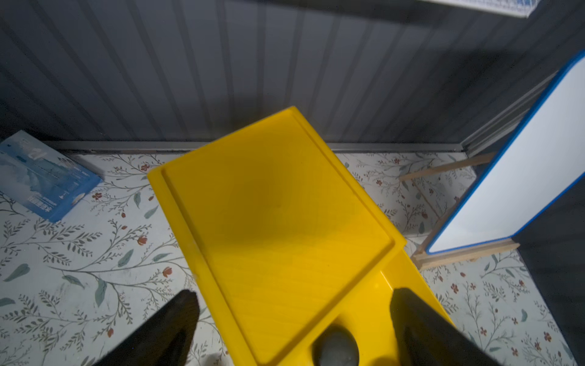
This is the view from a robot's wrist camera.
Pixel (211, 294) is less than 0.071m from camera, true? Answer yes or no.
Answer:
No
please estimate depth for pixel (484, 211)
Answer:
About 0.309m
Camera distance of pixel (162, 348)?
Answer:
About 0.072m
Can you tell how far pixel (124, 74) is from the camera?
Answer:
About 0.347m
